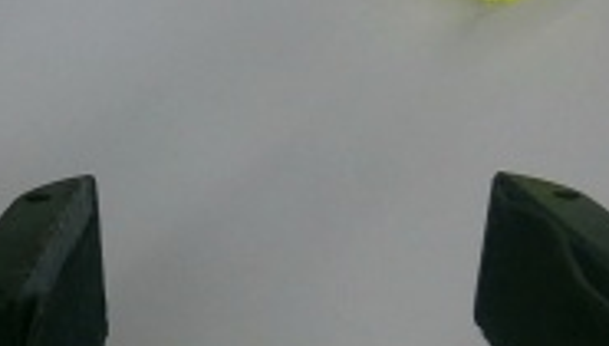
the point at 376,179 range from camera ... 25.9 cm.
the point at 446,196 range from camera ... 26.0 cm.
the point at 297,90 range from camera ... 26.7 cm.
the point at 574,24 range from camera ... 29.0 cm.
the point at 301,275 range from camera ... 24.4 cm.
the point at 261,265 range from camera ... 24.4 cm.
